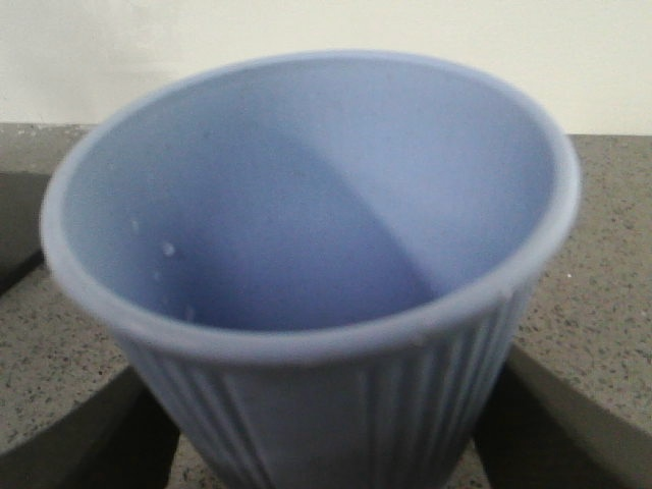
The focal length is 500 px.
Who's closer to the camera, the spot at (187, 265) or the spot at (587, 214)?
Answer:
The spot at (187, 265)
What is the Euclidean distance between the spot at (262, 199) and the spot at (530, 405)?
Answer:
Around 73 mm
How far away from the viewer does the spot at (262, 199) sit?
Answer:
Around 122 mm
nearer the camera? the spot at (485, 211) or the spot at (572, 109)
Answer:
The spot at (485, 211)
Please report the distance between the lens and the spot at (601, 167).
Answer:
Around 295 mm
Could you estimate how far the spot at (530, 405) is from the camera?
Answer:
Around 85 mm
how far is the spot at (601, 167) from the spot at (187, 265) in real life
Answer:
Around 269 mm
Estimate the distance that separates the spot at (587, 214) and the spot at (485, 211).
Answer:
Around 196 mm
